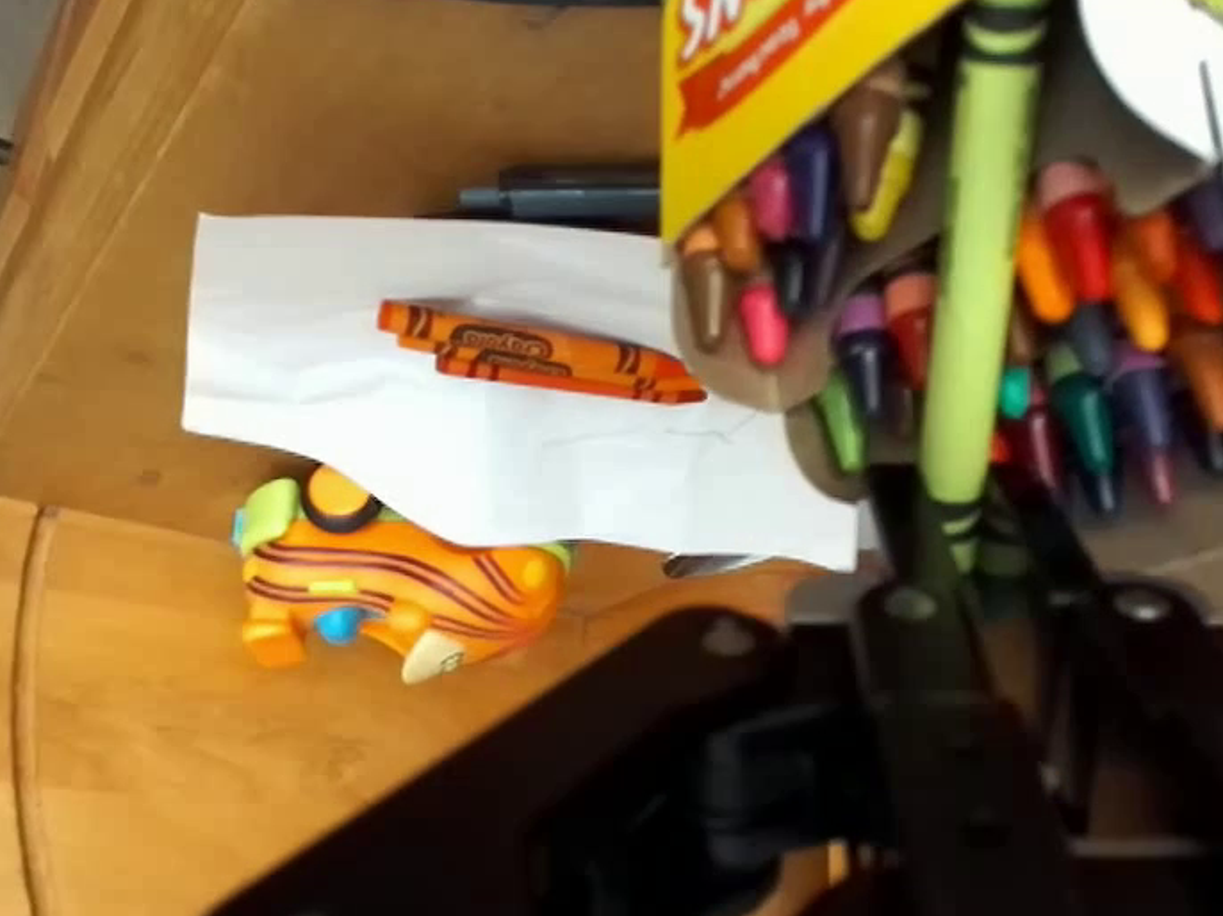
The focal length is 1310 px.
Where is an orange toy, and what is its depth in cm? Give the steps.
Location: (353, 576)
Edge pixels: (242, 559), (559, 598)
Span in the image = √((559 - 242)² + (598 - 559)²) = 319 px
Physical span ≈ 11.3 cm
Depth = focal length × physical span / span in the image = 1310 × 11.3 / 319 = 46.4 cm
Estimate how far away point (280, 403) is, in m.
0.42
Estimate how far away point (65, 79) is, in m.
0.37
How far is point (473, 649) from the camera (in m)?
0.48
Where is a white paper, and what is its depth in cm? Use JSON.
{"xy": [512, 464], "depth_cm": 43.9}
